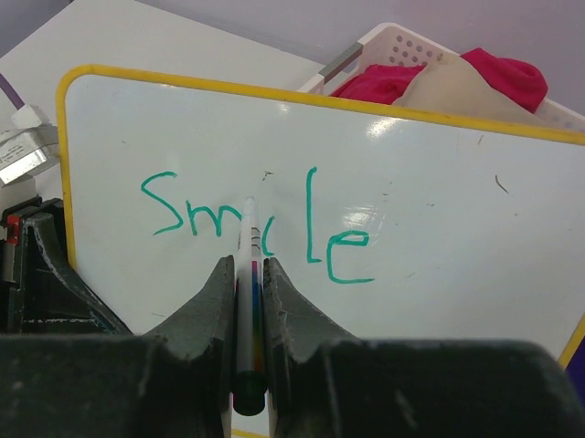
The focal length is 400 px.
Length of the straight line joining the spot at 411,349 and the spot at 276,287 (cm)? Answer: Looks like 7.6 cm.
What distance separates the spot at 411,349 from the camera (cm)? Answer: Close to 3.5 cm.
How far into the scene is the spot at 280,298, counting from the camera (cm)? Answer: Depth: 10.1 cm.
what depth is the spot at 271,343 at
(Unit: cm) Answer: Roughly 8.9 cm from the viewpoint.
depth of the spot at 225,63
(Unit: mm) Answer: Roughly 585 mm.
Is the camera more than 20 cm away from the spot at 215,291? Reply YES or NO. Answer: NO.
